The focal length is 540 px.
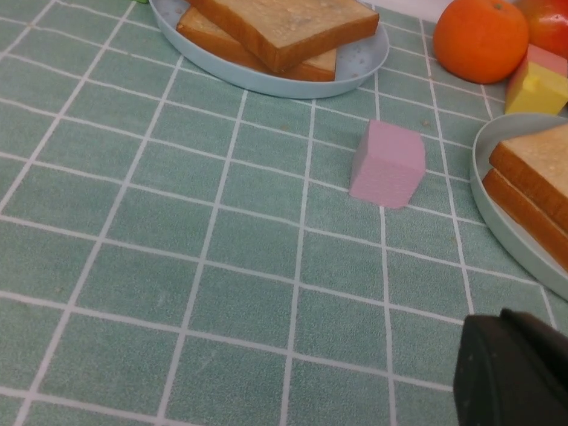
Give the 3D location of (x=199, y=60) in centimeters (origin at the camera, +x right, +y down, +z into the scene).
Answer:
(-5.9, -10.6, 37.9)

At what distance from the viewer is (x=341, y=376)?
243mm

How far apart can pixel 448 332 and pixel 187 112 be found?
0.679ft

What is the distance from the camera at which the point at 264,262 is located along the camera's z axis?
0.914 feet

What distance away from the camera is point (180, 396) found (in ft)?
0.706

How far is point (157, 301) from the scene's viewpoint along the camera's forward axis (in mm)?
244

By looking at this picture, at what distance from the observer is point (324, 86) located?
1.290 feet

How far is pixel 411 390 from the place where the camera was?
24.7 centimetres

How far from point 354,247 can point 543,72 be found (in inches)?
9.58

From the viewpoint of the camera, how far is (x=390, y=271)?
299 millimetres

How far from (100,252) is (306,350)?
0.105 m

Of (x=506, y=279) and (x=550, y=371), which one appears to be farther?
(x=506, y=279)

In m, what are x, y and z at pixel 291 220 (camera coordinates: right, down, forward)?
(0.004, 0.004, 0.306)

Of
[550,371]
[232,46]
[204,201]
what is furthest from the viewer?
[232,46]

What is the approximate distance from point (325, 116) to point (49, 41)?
19.3 centimetres

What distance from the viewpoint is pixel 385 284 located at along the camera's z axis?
29.1 centimetres

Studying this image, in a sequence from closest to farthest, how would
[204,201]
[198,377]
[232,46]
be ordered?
1. [198,377]
2. [204,201]
3. [232,46]

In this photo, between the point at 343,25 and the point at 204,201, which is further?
the point at 343,25

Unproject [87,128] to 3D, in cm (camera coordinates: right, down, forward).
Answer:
(-11.3, -4.9, 31.6)

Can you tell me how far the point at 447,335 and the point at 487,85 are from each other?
0.286 m

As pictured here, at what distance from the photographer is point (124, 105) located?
34.1 cm

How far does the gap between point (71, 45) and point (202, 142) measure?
12.2 cm
